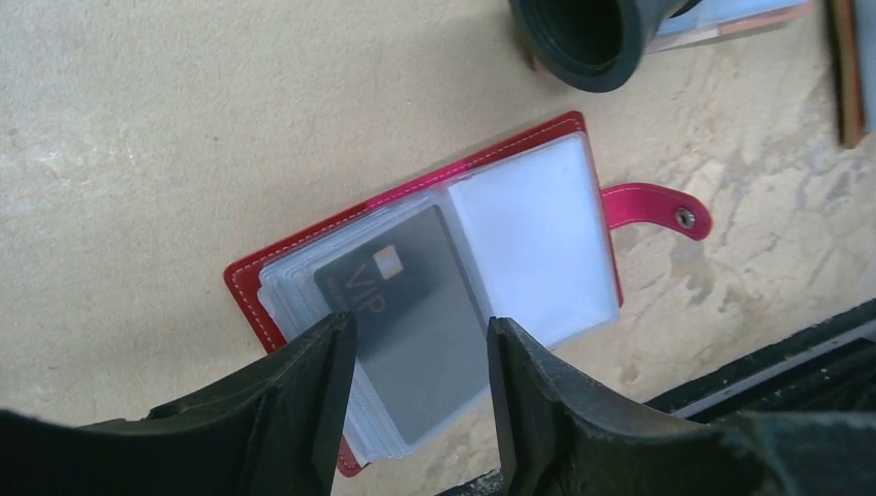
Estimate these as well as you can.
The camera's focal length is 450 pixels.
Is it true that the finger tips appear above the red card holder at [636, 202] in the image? No.
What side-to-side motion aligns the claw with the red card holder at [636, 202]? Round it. Roughly 10cm right for the red card holder at [636, 202].
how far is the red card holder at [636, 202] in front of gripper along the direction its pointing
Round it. 8cm along the approach axis.
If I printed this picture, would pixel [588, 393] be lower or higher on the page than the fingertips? Pixel [588, 393] is lower in the picture.
